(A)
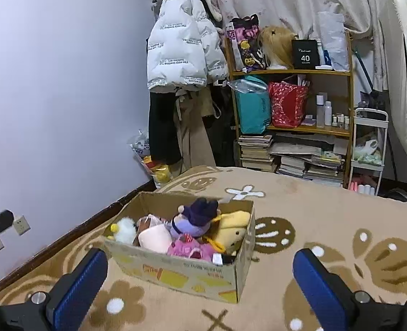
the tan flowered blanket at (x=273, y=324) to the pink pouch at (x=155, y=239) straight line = 23 centimetres.
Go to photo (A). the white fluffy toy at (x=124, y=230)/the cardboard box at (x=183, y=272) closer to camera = The cardboard box.
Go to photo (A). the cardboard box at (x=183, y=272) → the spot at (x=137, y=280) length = 14 centimetres.
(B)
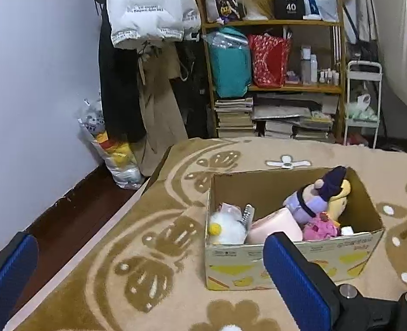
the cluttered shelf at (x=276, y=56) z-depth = 117 centimetres.
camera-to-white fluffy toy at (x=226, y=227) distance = 34 centimetres.
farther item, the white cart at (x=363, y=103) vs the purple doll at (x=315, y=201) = The white cart.
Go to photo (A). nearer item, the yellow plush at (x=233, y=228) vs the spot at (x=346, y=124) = The yellow plush at (x=233, y=228).
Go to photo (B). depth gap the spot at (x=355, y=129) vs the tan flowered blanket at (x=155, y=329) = 89 centimetres.
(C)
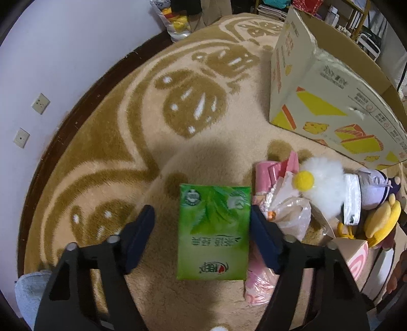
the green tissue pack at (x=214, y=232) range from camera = 10 centimetres.
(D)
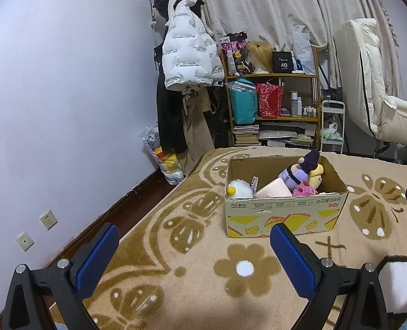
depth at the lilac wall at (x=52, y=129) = 70 centimetres.
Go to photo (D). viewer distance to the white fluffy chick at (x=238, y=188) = 33 centimetres.
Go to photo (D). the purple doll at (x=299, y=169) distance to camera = 31 centimetres.
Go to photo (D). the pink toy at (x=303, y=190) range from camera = 29 centimetres.
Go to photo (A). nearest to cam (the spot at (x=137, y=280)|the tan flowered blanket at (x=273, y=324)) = The tan flowered blanket at (x=273, y=324).
